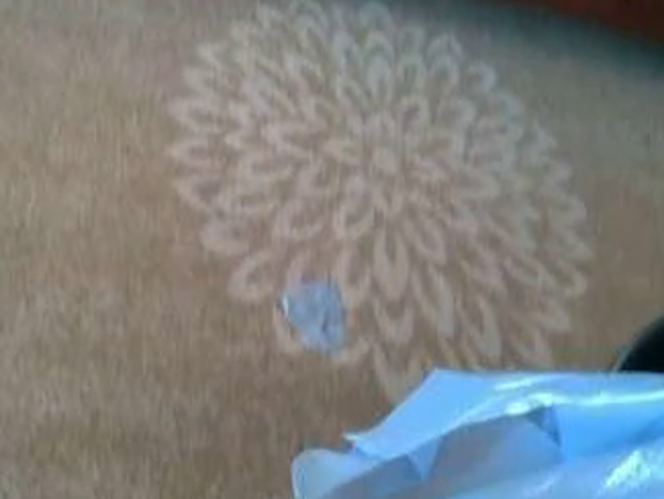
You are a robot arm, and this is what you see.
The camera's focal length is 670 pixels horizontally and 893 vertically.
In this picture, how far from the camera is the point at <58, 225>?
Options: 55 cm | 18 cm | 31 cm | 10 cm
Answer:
55 cm
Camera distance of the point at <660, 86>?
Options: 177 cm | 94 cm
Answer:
94 cm
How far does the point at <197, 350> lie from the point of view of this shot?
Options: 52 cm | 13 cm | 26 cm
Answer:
52 cm
